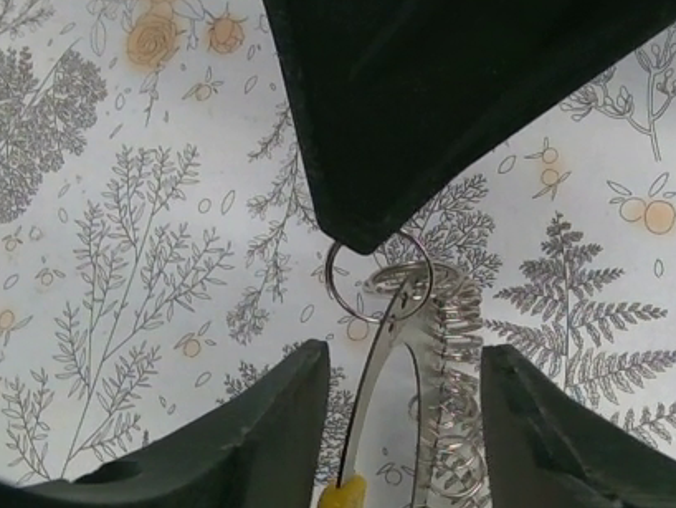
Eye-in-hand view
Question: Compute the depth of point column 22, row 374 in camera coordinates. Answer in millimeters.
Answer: 299 mm from the camera.

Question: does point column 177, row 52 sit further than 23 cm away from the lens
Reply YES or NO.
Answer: YES

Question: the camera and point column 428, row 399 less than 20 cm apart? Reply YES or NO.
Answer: NO

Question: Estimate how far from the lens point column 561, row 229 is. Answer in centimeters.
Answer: 23.7 cm or so.

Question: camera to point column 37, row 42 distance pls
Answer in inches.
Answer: About 13.7 in from the camera.

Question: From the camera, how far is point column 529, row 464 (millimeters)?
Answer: Maybe 85 mm.

